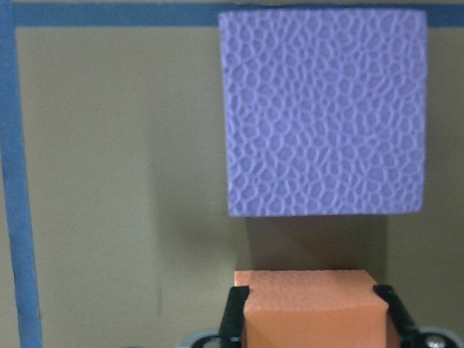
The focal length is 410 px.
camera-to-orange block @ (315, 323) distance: 0.14 m
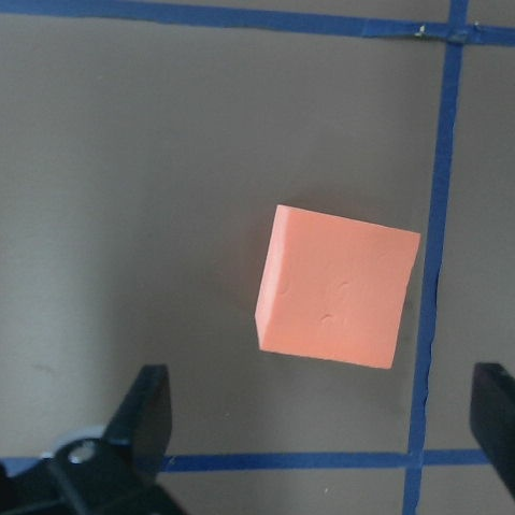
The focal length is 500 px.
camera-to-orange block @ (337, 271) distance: 0.21 m
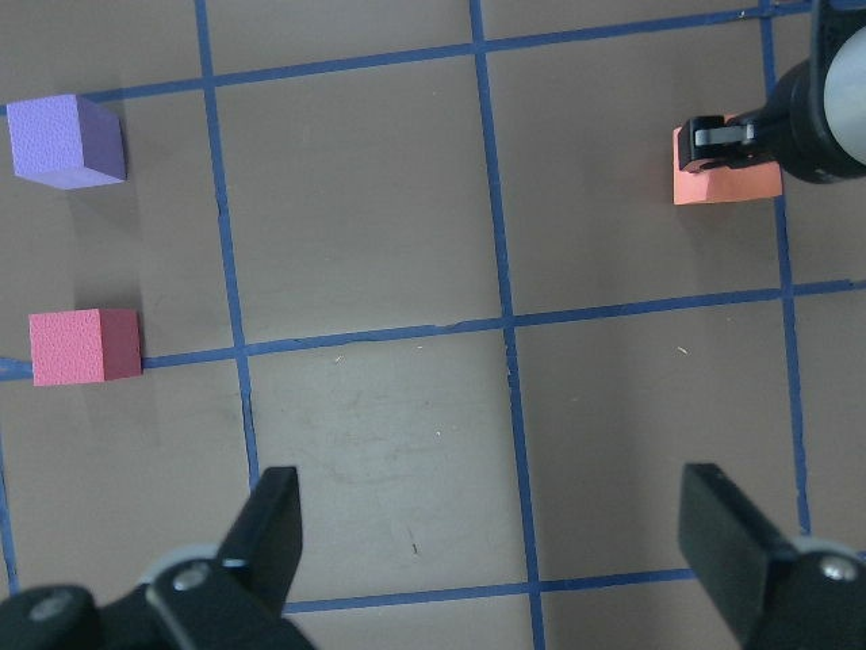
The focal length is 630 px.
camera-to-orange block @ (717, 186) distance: 0.48 m
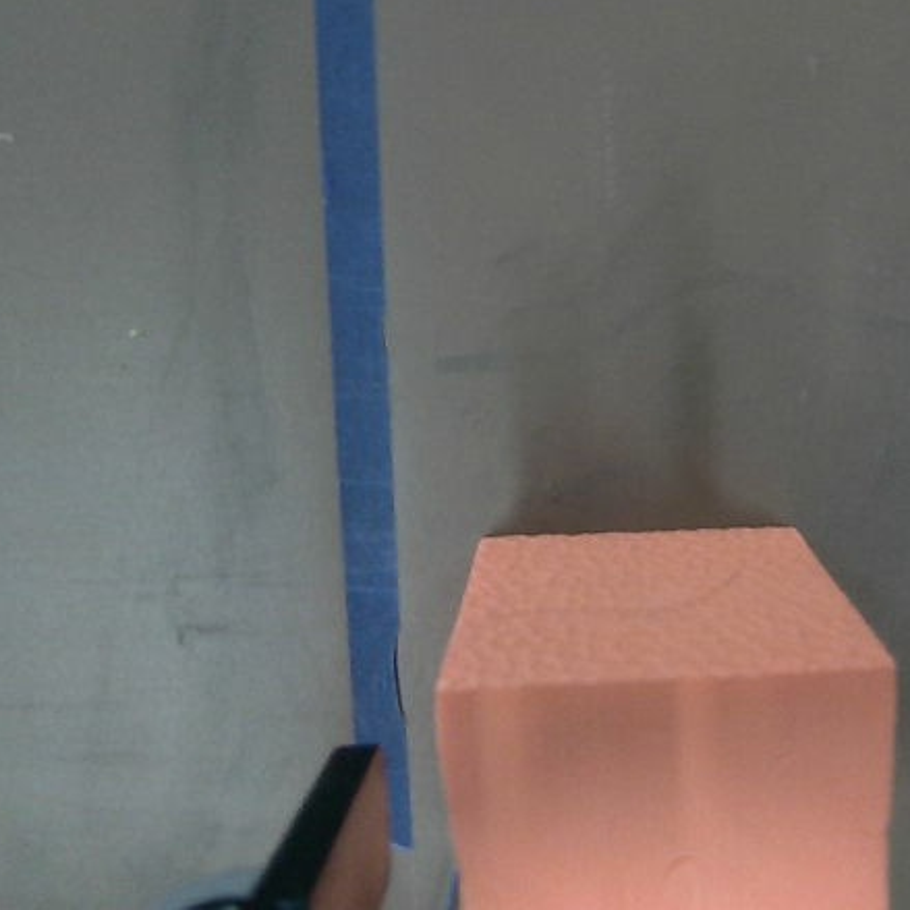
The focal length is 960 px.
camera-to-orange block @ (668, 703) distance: 0.12 m
